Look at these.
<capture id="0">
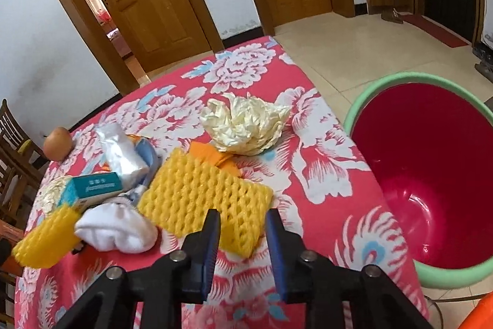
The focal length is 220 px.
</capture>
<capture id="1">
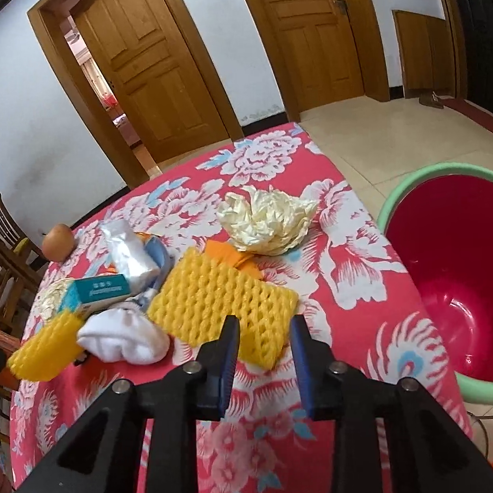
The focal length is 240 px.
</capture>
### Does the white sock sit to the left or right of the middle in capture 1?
left

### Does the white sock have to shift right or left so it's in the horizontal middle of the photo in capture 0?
right

